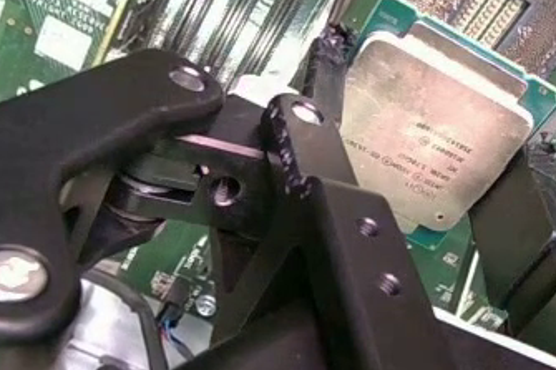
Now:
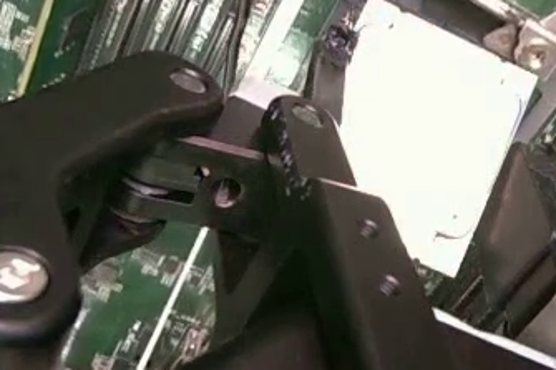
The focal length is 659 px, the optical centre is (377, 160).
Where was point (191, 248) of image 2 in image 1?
hidden
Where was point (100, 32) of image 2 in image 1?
out of view
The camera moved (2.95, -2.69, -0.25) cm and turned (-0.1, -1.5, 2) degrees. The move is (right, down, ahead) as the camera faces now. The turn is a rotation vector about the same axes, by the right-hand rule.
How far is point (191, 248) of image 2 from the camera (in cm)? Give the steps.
In image 1: hidden, so can't triangulate
Estimated depth ~ 20.0 cm
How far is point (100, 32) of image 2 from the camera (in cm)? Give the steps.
In image 1: out of view, so can't triangulate
Estimated depth ~ 16.1 cm
